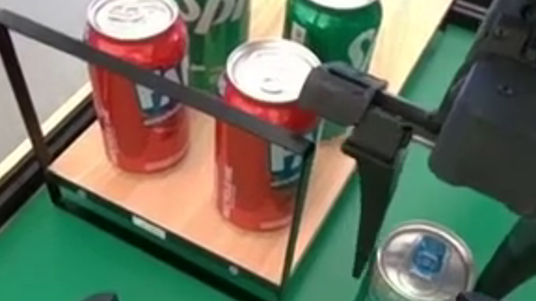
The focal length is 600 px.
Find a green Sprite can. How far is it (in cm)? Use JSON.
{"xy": [332, 6], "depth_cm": 39.0}
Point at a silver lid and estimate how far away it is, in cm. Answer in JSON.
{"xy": [134, 8], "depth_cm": 37.6}
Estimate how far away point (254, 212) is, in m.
0.408
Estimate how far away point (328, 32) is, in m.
0.396
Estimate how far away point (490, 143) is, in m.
0.226
